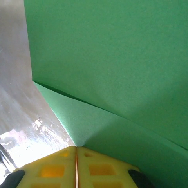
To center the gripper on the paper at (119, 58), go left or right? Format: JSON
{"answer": "right"}
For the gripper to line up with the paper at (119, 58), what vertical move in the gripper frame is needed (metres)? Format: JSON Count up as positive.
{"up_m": 0.061}
